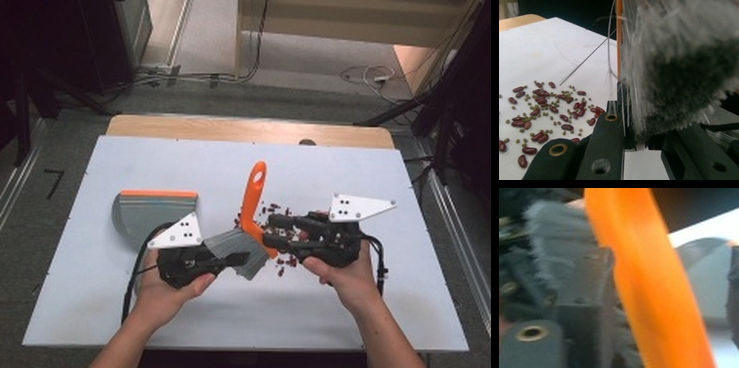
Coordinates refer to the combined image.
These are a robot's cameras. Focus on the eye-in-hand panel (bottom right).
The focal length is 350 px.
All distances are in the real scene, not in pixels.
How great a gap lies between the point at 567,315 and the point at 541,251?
0.128 m

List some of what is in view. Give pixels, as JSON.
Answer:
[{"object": "handle", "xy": [644, 272]}]

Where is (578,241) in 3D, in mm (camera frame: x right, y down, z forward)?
(-22, -20, 200)

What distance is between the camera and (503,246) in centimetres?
20.2

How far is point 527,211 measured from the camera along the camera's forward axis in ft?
0.700

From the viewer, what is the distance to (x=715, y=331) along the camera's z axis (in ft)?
1.148

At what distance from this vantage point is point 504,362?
0.208 ft

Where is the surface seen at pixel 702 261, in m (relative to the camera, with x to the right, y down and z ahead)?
(0.110, -0.022, 0.452)

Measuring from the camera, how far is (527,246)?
20.4 cm

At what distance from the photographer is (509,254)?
196 mm

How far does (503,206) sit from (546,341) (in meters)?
0.156

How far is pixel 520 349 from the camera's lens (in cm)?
6.6

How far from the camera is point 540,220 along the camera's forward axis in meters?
0.201
